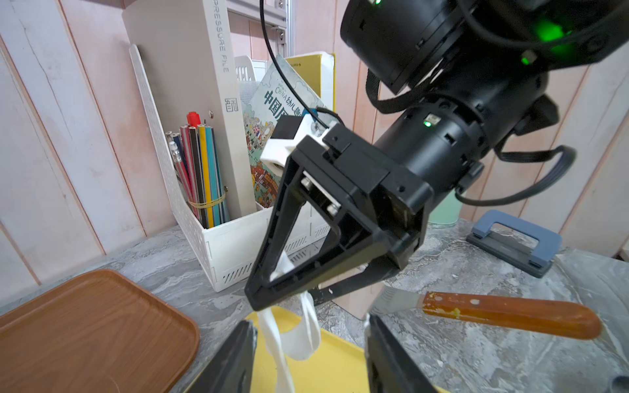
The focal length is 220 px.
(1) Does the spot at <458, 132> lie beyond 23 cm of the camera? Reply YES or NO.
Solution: NO.
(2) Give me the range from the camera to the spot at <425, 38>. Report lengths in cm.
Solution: 11.6 cm.
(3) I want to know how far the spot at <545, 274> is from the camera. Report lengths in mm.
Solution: 346 mm.
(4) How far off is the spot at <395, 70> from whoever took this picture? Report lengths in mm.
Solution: 134 mm.
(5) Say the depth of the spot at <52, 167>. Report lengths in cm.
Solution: 30.4 cm.
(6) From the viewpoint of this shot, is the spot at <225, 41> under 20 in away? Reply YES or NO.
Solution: YES.
